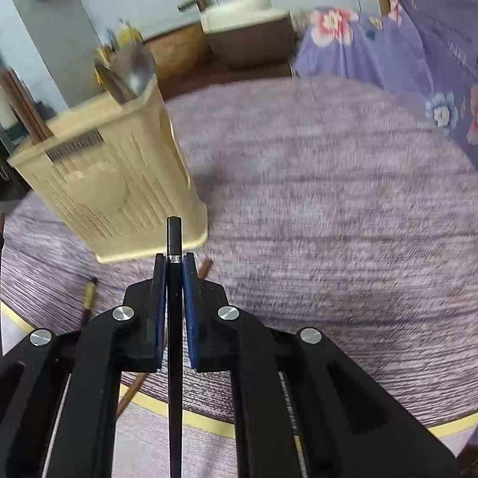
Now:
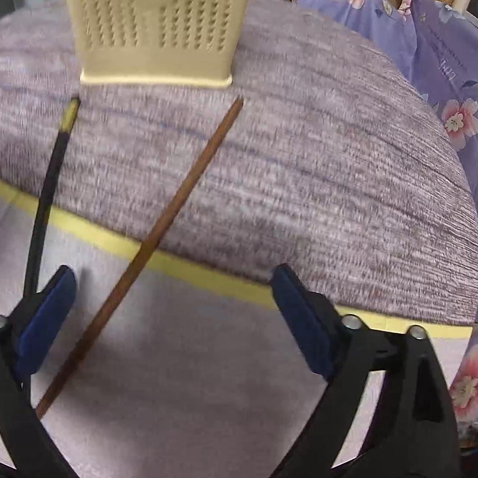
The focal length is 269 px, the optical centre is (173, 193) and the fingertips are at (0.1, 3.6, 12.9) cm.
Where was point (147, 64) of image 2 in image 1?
[134, 245]
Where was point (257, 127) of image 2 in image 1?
[222, 284]
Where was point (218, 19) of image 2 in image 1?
[162, 200]
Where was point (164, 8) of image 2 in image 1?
[121, 209]
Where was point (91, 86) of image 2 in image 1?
[104, 265]
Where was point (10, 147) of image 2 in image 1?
[57, 319]
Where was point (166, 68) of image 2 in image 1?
[149, 244]
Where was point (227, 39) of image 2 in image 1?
[178, 210]
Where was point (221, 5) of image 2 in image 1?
[157, 190]
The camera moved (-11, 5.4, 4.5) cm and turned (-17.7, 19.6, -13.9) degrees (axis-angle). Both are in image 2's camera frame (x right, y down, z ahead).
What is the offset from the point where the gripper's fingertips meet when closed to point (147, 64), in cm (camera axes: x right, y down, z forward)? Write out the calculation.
In image 1: (134, 245)
Lens distortion: large, but it has little effect on this depth
Without the rotation = (134, 245) rotated by (17.7, -19.6, 13.9) degrees = (29, 138)
Disparity in x = 29 - 147 = -118 px
Pixels from centre = 29 - 173 = -144 px
Depth = (focal length · move right - pixels from centre · move ahead) / disparity = (269 · (-11) - (-144) · 4.5) / (-118) = (-2959 - (-648)) / (-118) = -2311 / (-118) = 19.6 cm
Right of the camera ≈ -2.1 cm
Down from the camera ≈ -10.3 cm
Offset = (right, down, depth) - fingertips = (-2.1, -10.3, 19.6) - (0.1, 3.6, 12.9) = (-2.2, -13.9, 6.7) cm
Between the fingers? no
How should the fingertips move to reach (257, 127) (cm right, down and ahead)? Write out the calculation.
In image 1: (222, 284)
Lens distortion: small
Without the rotation = (222, 284) rotated by (17.7, -19.6, 13.9) degrees = (117, 196)
Disparity in x = 117 - 257 = -140 px
Pixels from centre = 117 - 173 = -56 px
Depth = (focal length · move right - pixels from centre · move ahead) / disparity = (269 · (-11) - (-56) · 4.5) / (-140) = (-2959 - (-252)) / (-140) = -2707 / (-140) = 19.3 cm
Right of the camera ≈ 6.4 cm
Down from the camera ≈ -5.0 cm
Offset = (right, down, depth) - fingertips = (6.4, -5.0, 19.3) - (0.1, 3.6, 12.9) = (6.3, -8.6, 6.4) cm
Between the fingers? no
